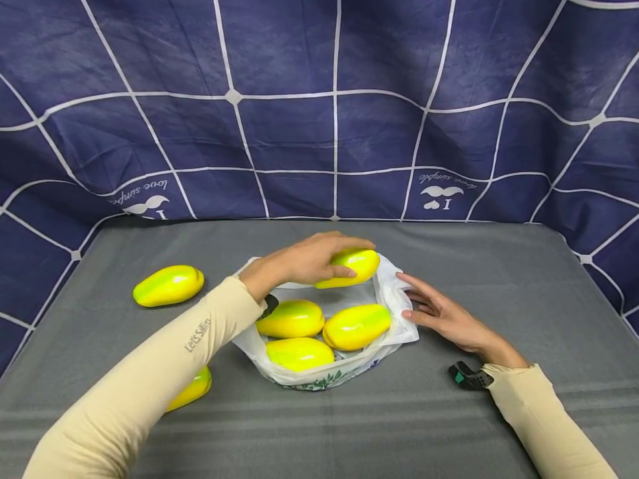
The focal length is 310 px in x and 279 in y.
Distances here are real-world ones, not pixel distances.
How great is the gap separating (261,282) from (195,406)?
10.29 inches

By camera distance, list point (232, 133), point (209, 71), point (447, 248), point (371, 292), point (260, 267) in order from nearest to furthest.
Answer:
point (260, 267) < point (209, 71) < point (232, 133) < point (371, 292) < point (447, 248)

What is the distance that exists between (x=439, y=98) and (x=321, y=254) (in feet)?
1.00

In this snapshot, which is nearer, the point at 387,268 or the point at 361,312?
the point at 361,312

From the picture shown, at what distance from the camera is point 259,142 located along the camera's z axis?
517mm

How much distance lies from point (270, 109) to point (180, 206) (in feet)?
1.00

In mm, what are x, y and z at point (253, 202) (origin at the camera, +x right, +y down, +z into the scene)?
(-144, -89, 665)

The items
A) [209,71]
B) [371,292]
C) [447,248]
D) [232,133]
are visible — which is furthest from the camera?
[447,248]

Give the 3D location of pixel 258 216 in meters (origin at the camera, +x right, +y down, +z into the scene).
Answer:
(-0.139, -0.058, 0.696)

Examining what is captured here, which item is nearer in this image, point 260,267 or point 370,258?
point 260,267

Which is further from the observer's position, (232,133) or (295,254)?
(232,133)

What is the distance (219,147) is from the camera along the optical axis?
1.837ft

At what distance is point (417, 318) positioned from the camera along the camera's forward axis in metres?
0.47

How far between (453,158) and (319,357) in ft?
1.44

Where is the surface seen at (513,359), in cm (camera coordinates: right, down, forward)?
(26.0, 17.8, 40.6)

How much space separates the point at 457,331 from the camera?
43.4 cm

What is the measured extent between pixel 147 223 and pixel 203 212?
123 mm

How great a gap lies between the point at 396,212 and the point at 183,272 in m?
0.45

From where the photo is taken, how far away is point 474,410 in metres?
0.44

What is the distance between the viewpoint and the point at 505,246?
0.65m

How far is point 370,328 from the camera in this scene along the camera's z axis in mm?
478

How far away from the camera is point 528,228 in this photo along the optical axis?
0.69 metres

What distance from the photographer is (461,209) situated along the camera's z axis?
682mm
